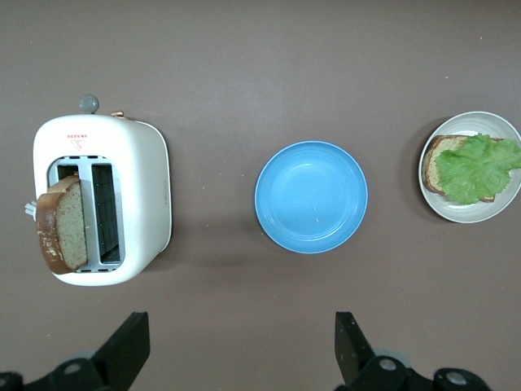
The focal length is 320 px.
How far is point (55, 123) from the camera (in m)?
0.381
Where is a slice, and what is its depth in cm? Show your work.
Pixel: (60, 226)
Opposite edges: (56, 183), (64, 273)
Size in pixels = √((64 - 56)² + (273 - 183)²) = 90 px
Real size ≈ 10.5 cm
Distance = focal length × real size / size in pixels = 320 × 10.5 / 90 = 37.3 cm
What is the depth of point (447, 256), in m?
0.604
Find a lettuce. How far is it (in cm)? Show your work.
Pixel: (475, 171)
Opposite edges: (465, 140), (495, 194)
Size in pixels = √((495 - 465)² + (194 - 140)²) = 62 px
Real size ≈ 10.9 cm
Distance = focal length × real size / size in pixels = 320 × 10.9 / 62 = 56.3 cm
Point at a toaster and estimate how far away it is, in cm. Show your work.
Pixel: (116, 152)
Opposite edges: (96, 114), (111, 283)
Size in pixels = √((111 - 96)² + (283 - 114)²) = 170 px
Real size ≈ 21.6 cm
Distance = focal length × real size / size in pixels = 320 × 21.6 / 170 = 40.7 cm
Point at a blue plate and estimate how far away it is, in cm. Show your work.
Pixel: (312, 185)
Opposite edges: (255, 197), (367, 197)
Size in pixels = 367 - 255 = 112 px
Real size ≈ 19.8 cm
Distance = focal length × real size / size in pixels = 320 × 19.8 / 112 = 56.6 cm
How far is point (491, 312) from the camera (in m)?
0.625
